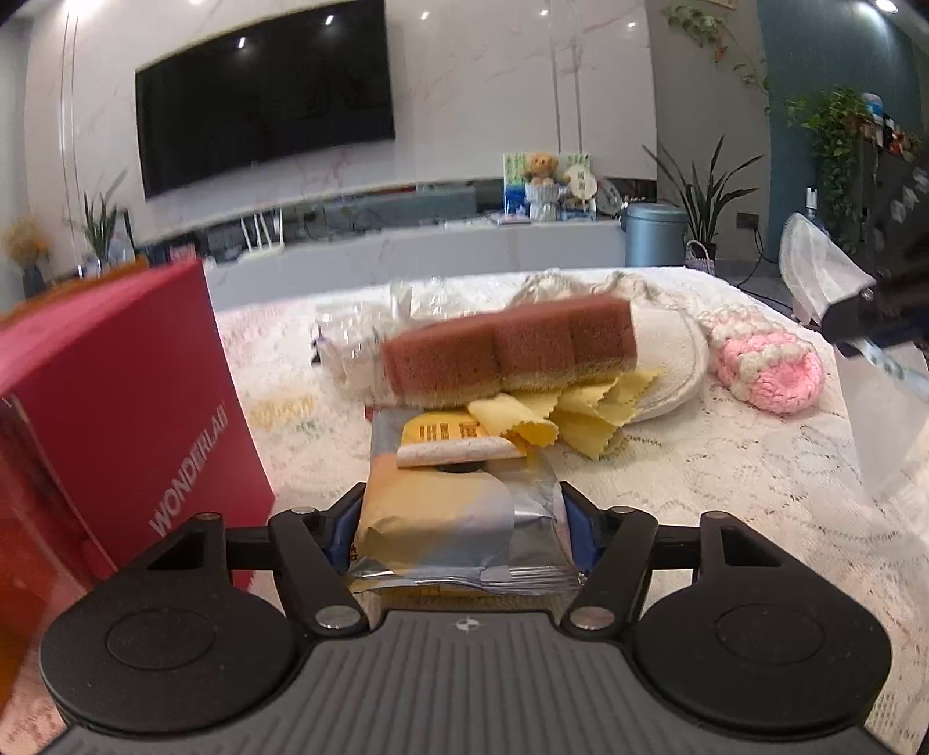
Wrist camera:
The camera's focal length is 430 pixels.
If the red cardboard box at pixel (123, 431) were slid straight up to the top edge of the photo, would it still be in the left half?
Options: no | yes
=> yes
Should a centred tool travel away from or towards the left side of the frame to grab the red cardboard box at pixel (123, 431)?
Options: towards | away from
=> towards
